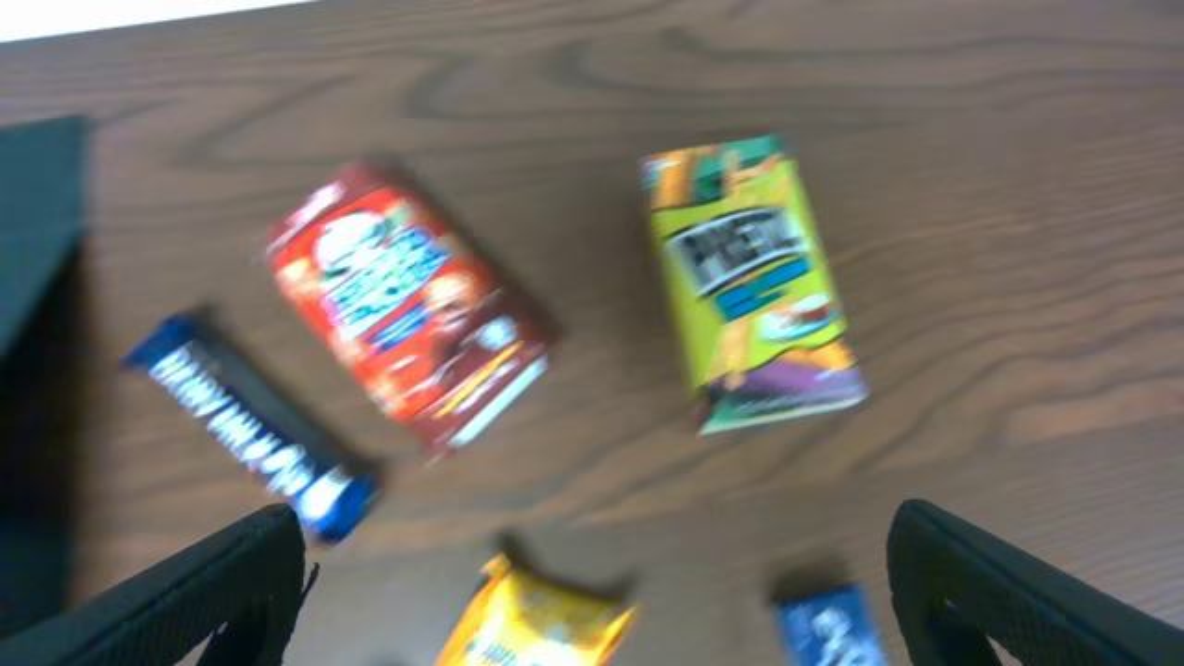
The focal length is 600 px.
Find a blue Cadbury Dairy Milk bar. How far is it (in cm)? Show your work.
Position in the image: (272, 441)
Endpoints: (231, 452), (281, 397)
Size in pixels = √((281 − 231)² + (452 − 397)²) = 74 px
Physical size ≈ 3.3 cm
Distance = focal length × physical size / size in pixels = 600 × 3.3 / 74 = 26.8 cm
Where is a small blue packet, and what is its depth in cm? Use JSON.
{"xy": [824, 620], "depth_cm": 25.8}
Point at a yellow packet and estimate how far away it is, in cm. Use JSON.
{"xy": [531, 622], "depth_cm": 25.4}
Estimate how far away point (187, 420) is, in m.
0.307
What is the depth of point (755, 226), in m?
0.306
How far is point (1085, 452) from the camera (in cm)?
30.1
